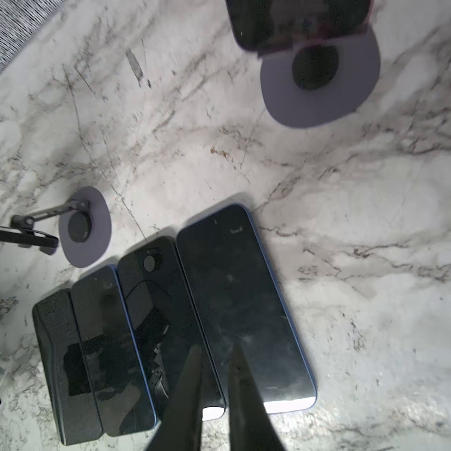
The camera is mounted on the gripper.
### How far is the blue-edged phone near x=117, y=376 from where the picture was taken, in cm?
24.4 cm.

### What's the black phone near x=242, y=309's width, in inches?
2.7 in.

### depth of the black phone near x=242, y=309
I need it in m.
0.195 m.

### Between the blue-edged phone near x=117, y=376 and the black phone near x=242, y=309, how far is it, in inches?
5.8 in.

